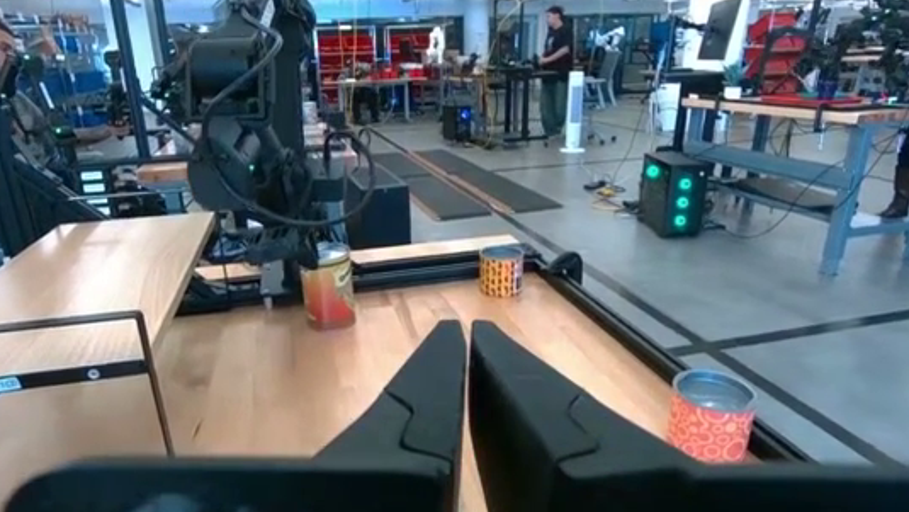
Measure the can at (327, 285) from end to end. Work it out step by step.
Actual size ≈ 11.2 cm
Opposite edges: (323, 242), (331, 326)
Size in the image = sqrt((331 - 323)^2 + (326 - 242)^2) = 84 px
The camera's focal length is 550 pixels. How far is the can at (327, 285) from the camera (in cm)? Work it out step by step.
Depth = focal length * actual size / size in the image = 550 * 11.2 / 84 = 73.3 cm
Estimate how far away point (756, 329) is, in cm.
246.3
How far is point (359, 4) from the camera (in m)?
5.016
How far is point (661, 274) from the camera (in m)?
3.095
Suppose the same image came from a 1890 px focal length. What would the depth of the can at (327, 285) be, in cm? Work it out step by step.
Depth = focal length * actual size / size in the image = 1890 * 11.2 / 84 = 252.0 cm
